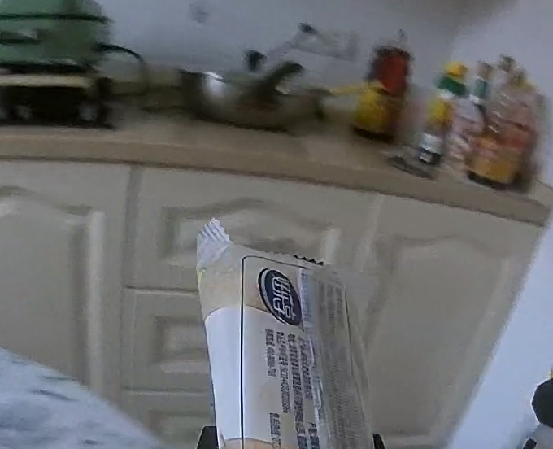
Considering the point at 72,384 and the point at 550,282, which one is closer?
the point at 72,384

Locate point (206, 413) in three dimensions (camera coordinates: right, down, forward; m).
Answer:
(-0.145, 0.383, 1.007)

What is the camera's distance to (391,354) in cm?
104.1

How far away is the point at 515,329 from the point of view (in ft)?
3.428

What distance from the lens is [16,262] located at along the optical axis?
31.86 inches

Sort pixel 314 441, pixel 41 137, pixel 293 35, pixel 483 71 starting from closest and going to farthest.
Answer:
pixel 314 441 → pixel 41 137 → pixel 483 71 → pixel 293 35

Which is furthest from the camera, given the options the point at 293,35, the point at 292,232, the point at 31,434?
the point at 293,35

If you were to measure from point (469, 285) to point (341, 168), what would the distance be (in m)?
0.385

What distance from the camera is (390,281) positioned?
3.187 feet

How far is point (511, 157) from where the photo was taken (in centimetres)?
100.1

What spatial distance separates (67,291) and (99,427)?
1.934 ft

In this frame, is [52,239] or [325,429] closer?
[325,429]

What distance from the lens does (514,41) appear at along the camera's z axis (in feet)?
3.715

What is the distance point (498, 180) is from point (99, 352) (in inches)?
33.73

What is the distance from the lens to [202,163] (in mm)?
819

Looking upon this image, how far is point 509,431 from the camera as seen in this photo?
0.996 m

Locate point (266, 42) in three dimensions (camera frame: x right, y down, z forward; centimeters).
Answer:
(-2.6, -47.8, 130.5)

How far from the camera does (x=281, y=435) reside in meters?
0.094

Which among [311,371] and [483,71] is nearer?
[311,371]

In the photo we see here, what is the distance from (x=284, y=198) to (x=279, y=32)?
63.6cm

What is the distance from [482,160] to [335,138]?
0.313m

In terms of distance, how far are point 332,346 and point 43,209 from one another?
782 millimetres

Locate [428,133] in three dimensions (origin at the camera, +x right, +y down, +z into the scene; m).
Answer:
(0.324, -0.203, 1.087)
